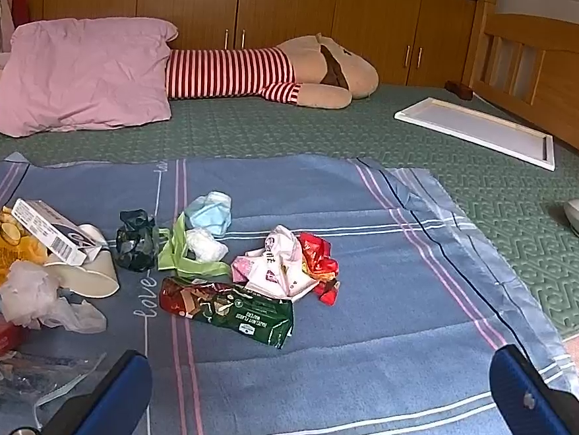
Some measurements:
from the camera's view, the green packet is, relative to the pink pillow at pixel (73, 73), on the right.
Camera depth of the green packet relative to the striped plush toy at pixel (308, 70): closer.
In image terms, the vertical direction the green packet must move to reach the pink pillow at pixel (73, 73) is up.
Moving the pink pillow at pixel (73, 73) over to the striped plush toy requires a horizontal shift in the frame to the right.
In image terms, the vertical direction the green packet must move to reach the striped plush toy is up.
